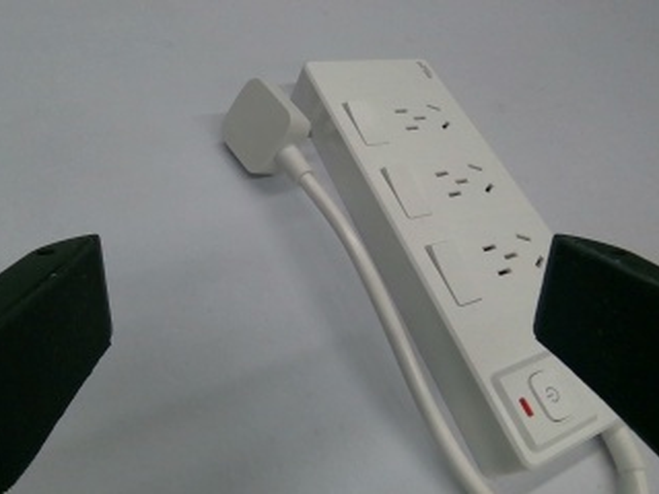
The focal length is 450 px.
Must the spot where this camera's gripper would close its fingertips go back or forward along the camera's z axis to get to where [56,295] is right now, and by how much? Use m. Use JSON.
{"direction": "back", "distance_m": 0.043}

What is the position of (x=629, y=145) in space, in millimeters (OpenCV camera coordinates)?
(223, -76, 351)

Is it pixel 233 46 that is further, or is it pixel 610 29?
pixel 610 29

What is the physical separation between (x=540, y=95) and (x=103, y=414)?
0.355m

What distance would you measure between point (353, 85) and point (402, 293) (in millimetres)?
118

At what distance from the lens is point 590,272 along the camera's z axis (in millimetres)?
85

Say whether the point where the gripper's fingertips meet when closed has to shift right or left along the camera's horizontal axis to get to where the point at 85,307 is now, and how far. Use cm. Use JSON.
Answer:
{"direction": "left", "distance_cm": 4.5}

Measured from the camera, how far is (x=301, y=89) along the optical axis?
0.817ft

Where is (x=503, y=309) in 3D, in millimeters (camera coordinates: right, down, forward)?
(72, 26, 194)

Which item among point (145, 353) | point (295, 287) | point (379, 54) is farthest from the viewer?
point (379, 54)

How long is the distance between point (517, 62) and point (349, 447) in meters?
0.328

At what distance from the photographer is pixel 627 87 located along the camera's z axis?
40.5cm

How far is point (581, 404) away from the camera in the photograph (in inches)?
7.03

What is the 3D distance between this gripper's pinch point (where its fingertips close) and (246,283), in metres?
0.086

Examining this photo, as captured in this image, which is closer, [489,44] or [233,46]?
[233,46]

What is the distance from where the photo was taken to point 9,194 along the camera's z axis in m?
0.173

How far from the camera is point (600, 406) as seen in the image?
7.17 inches

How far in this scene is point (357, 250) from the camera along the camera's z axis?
18.5 cm

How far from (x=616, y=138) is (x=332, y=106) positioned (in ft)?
0.801

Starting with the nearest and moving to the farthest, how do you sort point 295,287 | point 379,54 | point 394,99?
point 295,287, point 394,99, point 379,54

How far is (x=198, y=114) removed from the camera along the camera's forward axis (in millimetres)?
230

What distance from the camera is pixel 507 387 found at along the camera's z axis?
0.172 meters

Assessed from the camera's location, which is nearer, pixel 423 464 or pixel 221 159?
pixel 423 464

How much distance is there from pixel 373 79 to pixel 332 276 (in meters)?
0.120

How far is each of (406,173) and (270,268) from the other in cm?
8.0

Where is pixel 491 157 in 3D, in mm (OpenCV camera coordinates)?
(86, -48, 248)

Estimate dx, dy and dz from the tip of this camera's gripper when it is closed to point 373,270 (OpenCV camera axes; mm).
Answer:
(17, 8, 70)
